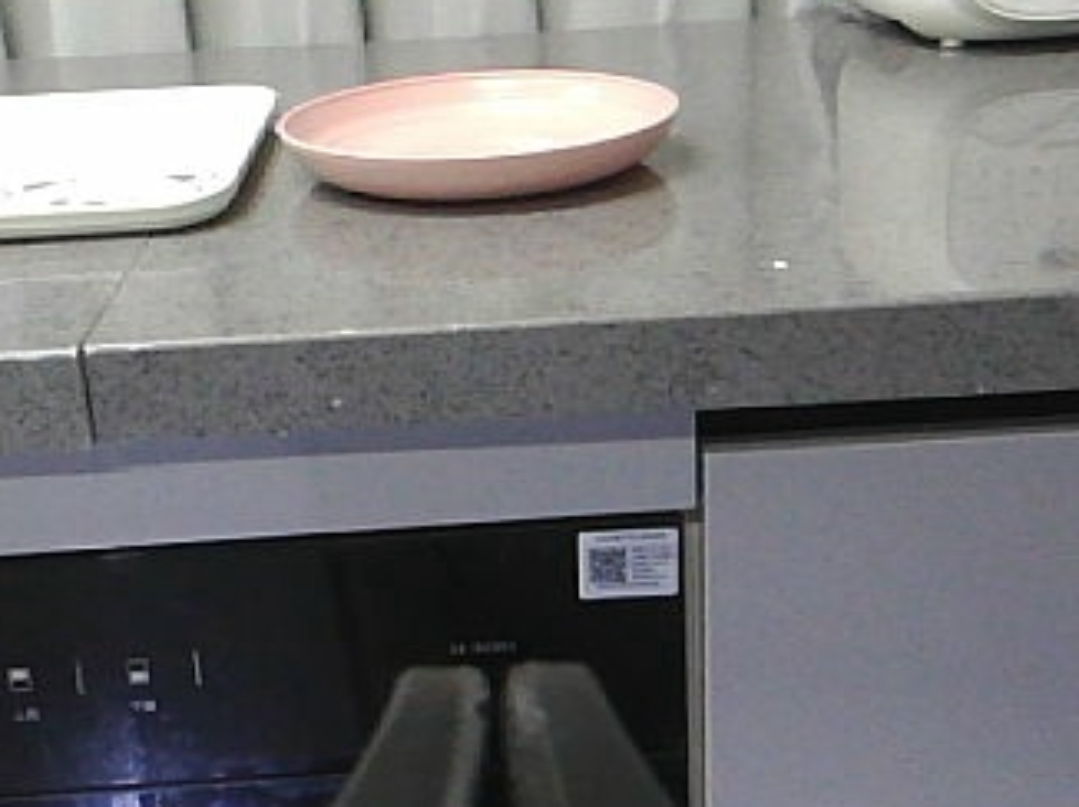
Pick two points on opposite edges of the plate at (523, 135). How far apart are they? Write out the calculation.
Physical size ≈ 19.1 cm
Opposite edges: (279, 135), (666, 135)
Size in the image = 666 − 279 = 387 px
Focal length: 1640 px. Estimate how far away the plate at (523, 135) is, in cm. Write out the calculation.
Distance from the camera = focal length × physical size / size in the image = 1640 × 19.1 / 387 = 80.9 cm
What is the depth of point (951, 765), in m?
0.692
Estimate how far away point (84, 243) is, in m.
0.731
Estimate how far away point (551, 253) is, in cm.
68.0
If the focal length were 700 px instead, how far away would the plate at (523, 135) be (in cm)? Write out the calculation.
Distance from the camera = focal length × physical size / size in the image = 700 × 19.1 / 387 = 34.5 cm
